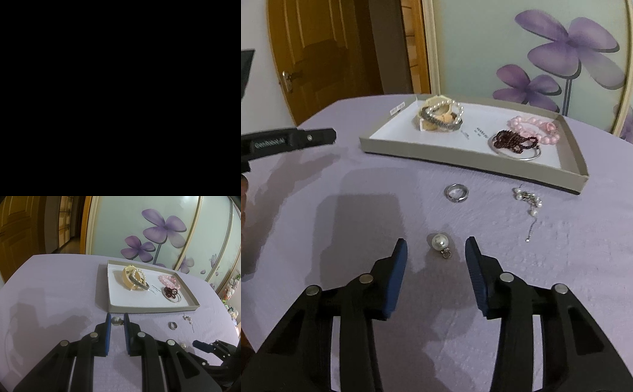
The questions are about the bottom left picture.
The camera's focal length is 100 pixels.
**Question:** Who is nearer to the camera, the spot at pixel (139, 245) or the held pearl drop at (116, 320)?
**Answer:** In the depth comparison of the spot at pixel (139, 245) and the held pearl drop at (116, 320), the closer one is the held pearl drop at (116, 320).

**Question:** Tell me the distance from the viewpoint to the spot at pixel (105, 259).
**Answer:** The depth of the spot at pixel (105, 259) is 36.5 centimetres.

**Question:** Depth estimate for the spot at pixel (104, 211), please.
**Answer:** Looking through the camera, the spot at pixel (104, 211) is about 46.8 centimetres away.

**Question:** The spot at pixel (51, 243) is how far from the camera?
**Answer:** The camera sees the spot at pixel (51, 243) at a depth of 154.9 centimetres.

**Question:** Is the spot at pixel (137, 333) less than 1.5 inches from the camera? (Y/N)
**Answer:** N

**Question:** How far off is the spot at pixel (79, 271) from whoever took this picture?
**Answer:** The spot at pixel (79, 271) has a depth from the camera of 27.7 centimetres.

